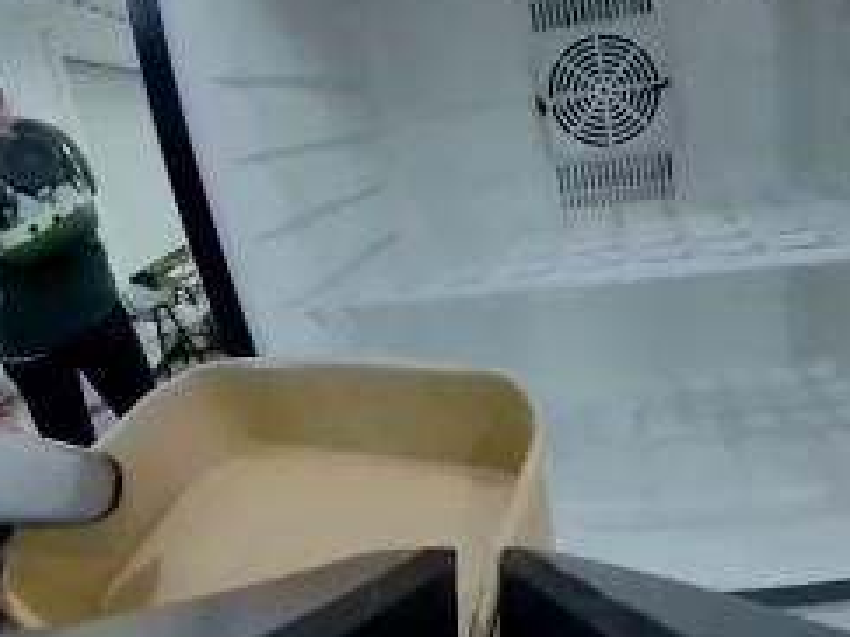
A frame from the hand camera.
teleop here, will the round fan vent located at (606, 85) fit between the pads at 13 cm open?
Yep.
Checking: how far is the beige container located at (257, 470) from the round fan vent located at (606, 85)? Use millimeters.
326 mm.
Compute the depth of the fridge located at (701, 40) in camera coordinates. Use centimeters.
34.3 cm.
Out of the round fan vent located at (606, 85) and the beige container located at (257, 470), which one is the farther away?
The round fan vent.
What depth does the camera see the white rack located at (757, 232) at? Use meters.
0.267 m.
